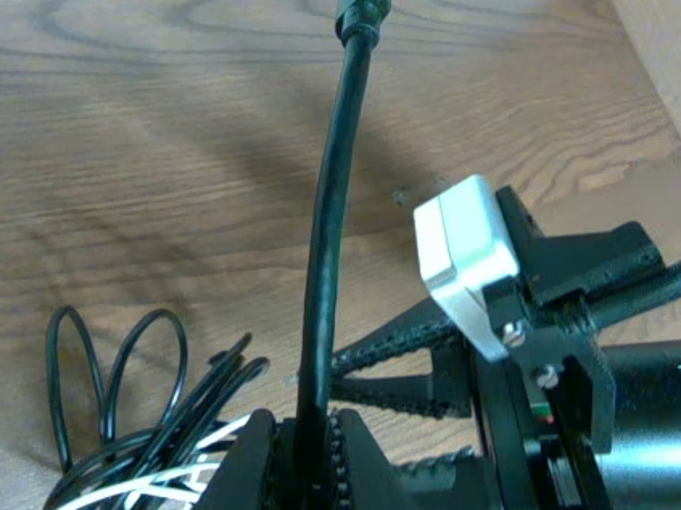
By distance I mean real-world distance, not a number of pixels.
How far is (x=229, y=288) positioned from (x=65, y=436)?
146mm

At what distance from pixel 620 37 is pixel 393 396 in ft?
2.581

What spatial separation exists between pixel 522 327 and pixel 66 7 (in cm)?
42.5

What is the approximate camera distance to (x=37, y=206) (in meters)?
0.342

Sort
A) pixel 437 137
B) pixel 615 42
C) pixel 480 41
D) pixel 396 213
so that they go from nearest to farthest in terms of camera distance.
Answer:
pixel 396 213, pixel 437 137, pixel 480 41, pixel 615 42

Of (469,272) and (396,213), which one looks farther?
(396,213)

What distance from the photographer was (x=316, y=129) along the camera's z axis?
18.75 inches

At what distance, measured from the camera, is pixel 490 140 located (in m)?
0.586

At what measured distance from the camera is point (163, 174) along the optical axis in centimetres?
39.3

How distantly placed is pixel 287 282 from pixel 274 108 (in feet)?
0.520

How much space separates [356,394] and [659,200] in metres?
0.645

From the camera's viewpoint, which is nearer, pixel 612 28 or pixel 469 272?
pixel 469 272

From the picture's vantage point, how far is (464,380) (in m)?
0.221

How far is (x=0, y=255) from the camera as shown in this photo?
32.3 centimetres

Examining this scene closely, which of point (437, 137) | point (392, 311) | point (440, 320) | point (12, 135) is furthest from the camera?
point (437, 137)

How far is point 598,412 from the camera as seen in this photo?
158 millimetres

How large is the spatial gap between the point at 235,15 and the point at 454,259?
16.32 inches

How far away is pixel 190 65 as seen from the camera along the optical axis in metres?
0.432

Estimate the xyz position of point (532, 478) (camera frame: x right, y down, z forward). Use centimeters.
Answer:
(5.6, 6.5, 15.6)

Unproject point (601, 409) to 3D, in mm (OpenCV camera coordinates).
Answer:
(76, 45, 157)

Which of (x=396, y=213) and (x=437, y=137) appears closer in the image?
(x=396, y=213)

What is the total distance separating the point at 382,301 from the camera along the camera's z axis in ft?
1.490

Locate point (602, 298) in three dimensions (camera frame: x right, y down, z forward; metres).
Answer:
(0.063, 0.011, 0.130)
